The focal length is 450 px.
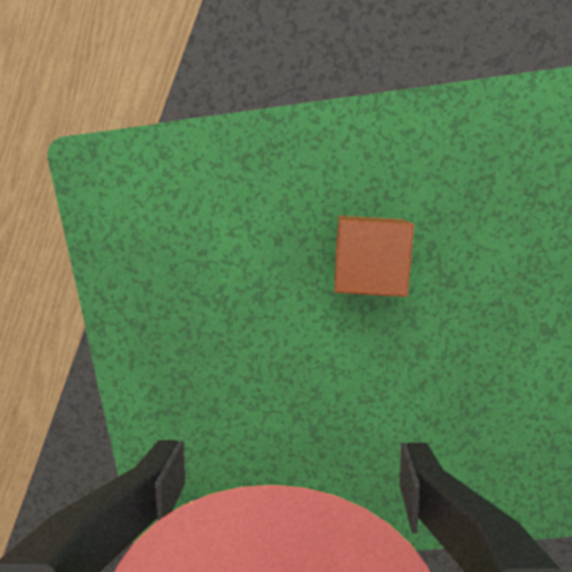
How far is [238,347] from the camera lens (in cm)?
31.8

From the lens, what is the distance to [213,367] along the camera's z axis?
0.32m

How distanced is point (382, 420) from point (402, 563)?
23.5cm

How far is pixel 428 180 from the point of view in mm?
281

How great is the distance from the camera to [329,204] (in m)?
0.29

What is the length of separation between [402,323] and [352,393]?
0.203 feet

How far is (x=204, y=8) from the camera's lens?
0.896ft

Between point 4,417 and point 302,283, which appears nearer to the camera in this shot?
point 302,283

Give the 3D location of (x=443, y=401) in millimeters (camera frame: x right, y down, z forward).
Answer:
(112, 82, 312)

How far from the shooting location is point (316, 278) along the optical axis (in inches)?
11.88

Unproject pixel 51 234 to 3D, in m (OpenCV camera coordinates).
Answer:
(-0.534, -0.120, 1.069)

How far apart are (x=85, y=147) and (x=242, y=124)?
0.10m

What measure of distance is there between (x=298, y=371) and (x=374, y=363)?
53 millimetres

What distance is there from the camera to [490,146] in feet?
0.89

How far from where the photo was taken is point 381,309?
0.30 meters
